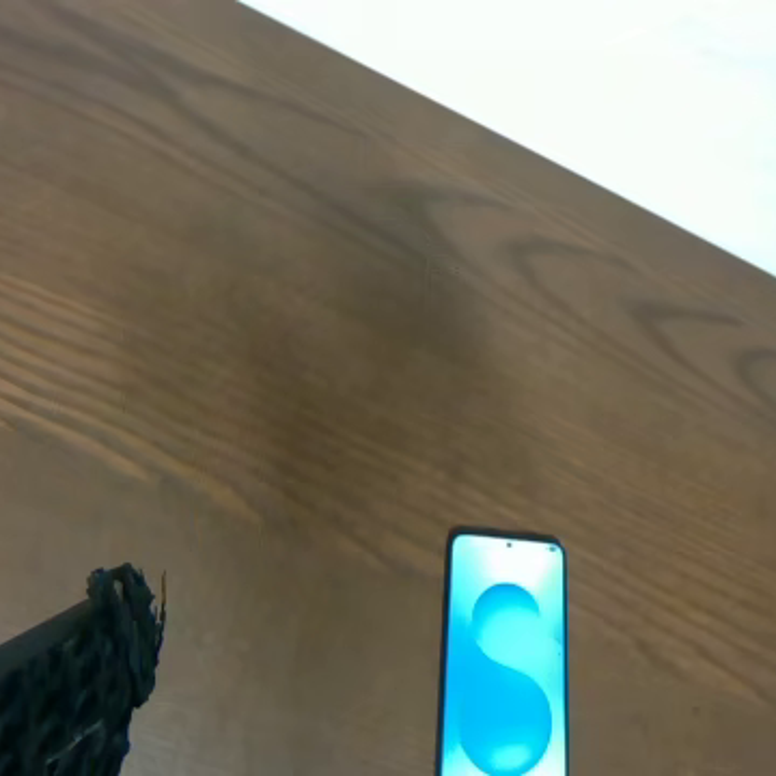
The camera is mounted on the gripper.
the phone relative to gripper: right 17 millimetres, down 252 millimetres, forward 205 millimetres
